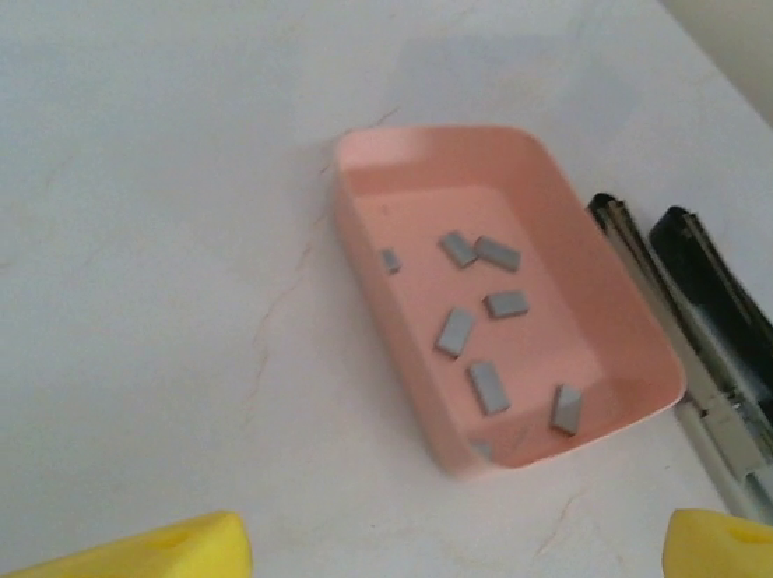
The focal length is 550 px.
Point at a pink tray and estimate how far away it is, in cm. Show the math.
Position in the image: (414, 184)
Edge pixels: (434, 128), (573, 447)
Size in the image = √((573 - 434)² + (447 - 128)²) = 348 px
Physical size ≈ 18.2 cm
Distance = focal length · physical size / size in the image = 550 · 18.2 / 348 = 28.8 cm
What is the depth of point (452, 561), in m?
0.228
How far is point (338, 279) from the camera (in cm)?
27.5
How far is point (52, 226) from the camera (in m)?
0.235
